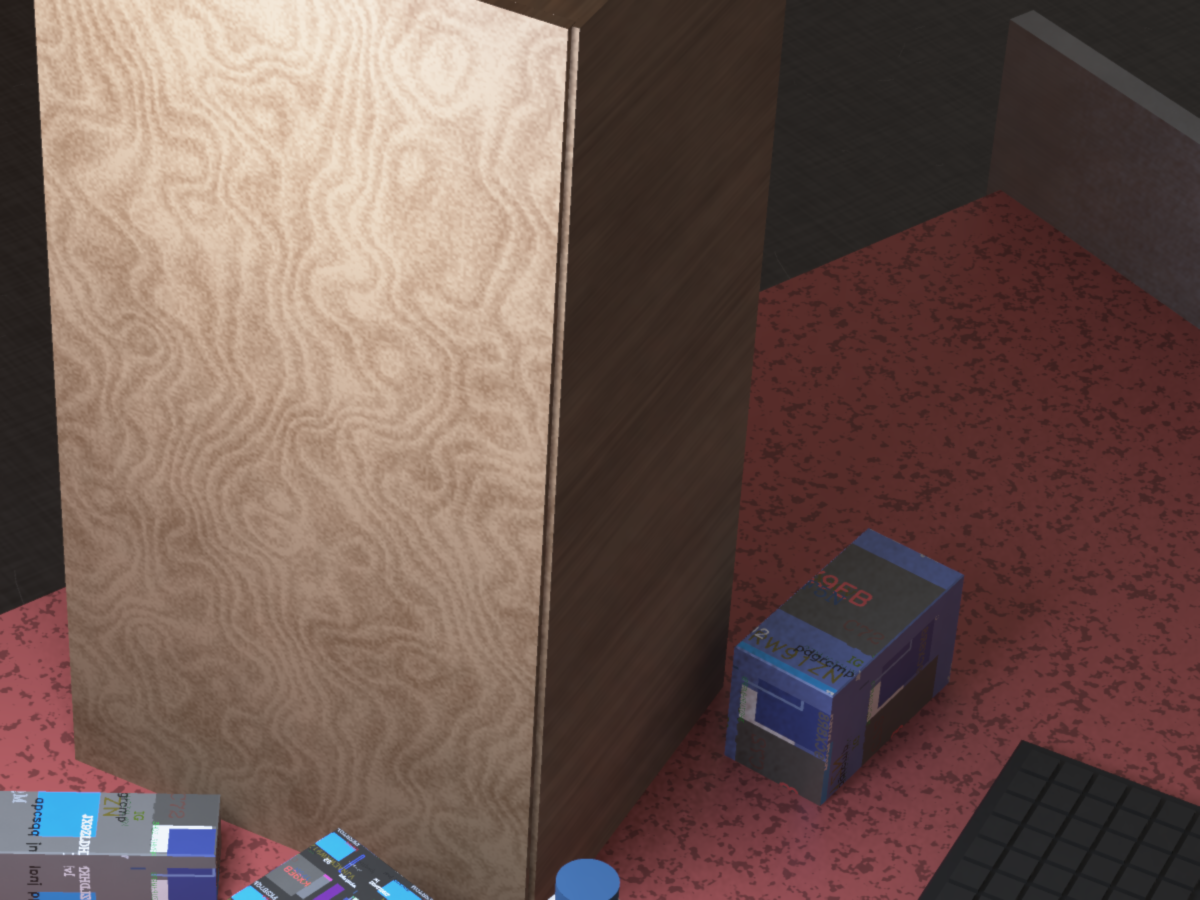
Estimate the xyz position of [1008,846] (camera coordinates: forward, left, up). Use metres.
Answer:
(1.919, -0.210, -0.204)

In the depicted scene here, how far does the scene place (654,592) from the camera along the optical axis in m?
1.865

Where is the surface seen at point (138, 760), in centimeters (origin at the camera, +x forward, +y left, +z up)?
(193.2, 23.9, -16.1)

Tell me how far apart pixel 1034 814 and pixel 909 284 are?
492 millimetres

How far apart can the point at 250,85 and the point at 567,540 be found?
0.854ft

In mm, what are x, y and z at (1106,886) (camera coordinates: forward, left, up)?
(1899, -258, -222)

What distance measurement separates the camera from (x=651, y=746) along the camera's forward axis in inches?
76.52

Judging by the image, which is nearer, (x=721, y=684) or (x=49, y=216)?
(x=49, y=216)

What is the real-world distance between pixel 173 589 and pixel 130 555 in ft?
0.089

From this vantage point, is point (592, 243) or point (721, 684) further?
point (721, 684)

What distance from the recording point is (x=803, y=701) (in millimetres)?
1922

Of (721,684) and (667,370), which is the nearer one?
(667,370)

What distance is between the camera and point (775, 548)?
2120 millimetres

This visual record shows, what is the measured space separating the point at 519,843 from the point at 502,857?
1.7 cm

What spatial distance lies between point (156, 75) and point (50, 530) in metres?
1.439

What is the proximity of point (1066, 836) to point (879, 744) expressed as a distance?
120mm

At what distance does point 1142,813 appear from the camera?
193.9 cm

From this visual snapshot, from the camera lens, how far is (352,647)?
1806mm

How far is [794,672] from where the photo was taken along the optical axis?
6.299 feet

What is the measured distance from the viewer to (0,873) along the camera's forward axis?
1.857 meters

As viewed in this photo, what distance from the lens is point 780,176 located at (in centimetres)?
351.2

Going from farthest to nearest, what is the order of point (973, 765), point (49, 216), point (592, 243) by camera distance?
point (973, 765), point (49, 216), point (592, 243)

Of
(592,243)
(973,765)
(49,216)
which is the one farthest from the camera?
(973,765)
